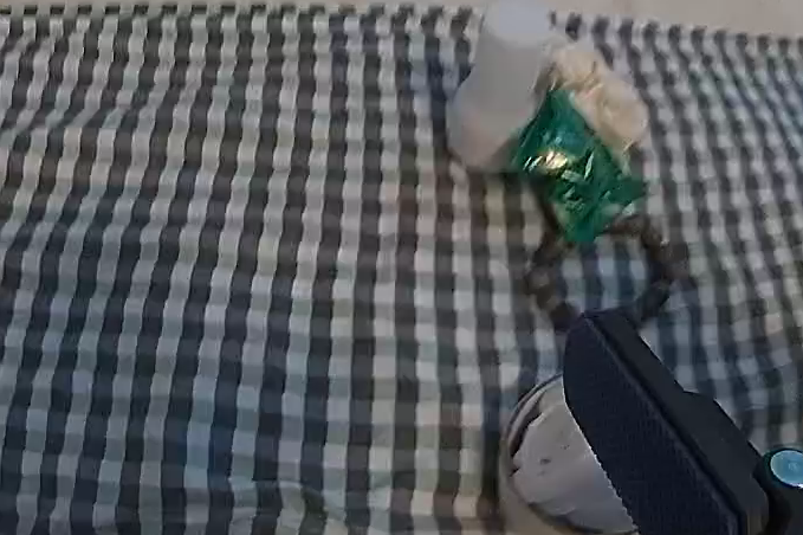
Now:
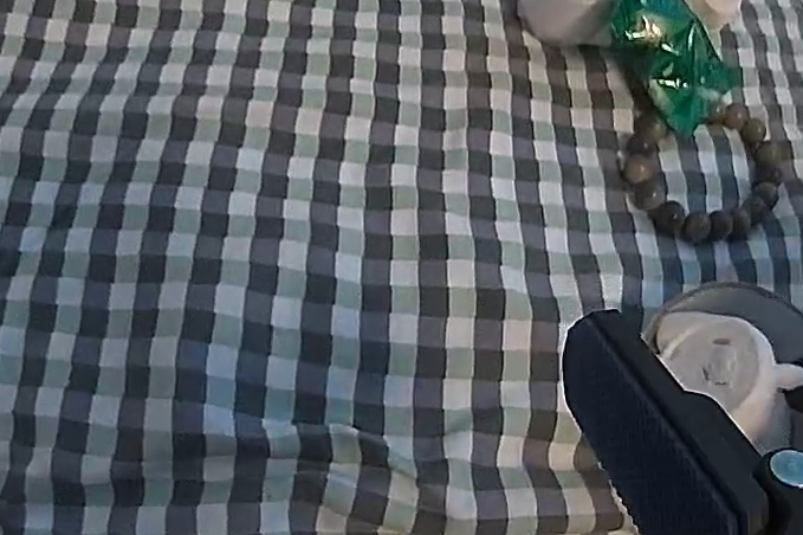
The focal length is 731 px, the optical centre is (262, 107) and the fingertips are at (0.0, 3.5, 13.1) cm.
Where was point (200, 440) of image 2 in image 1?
[181, 492]
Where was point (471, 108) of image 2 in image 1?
[401, 232]
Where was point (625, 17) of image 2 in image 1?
[530, 152]
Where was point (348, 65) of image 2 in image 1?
[301, 199]
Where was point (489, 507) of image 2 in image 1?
out of view
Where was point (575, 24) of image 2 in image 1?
[491, 157]
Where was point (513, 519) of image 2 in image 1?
out of view
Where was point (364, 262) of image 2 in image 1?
[309, 358]
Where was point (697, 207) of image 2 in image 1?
[592, 306]
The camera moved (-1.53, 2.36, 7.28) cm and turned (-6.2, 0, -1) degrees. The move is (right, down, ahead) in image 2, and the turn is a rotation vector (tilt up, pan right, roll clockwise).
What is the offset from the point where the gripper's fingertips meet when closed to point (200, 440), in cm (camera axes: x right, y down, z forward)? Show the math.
Same point in image 1: (181, 492)
Lens distortion: too large to triangulate
Estimated depth ≈ 20.0 cm
Right of the camera ≈ -1.8 cm
Down from the camera ≈ 9.9 cm
Offset = (right, down, depth) - fingertips = (-1.8, 9.9, 20.0) - (0.0, 3.5, 13.1) = (-1.8, 6.4, 6.9) cm
Is that point where the fingertips would close? no
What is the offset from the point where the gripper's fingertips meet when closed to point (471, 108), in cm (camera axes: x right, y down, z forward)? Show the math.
Same point in image 1: (401, 232)
Lens distortion: small
With the camera's turn undone = (401, 232) rotated by (6.2, 0, 1) degrees = (398, 154)
Disparity in x = 398 - 471 = -73 px
Pixels from centre = 398 - 262 = 136 px
Depth = (focal length · move right - pixels from centre · move ahead) / disparity = (731 · (-1.53) - 136 · 7.28) / (-73) = (-1118.43 - 990.08) / (-73) = -2108.51 / (-73) = 28.9 cm
Right of the camera ≈ 8.5 cm
Down from the camera ≈ 0.0 cm
Offset = (right, down, depth) - fingertips = (8.5, 0.0, 28.9) - (0.0, 3.5, 13.1) = (8.5, -3.5, 15.8) cm
Is that point where the fingertips would close? no
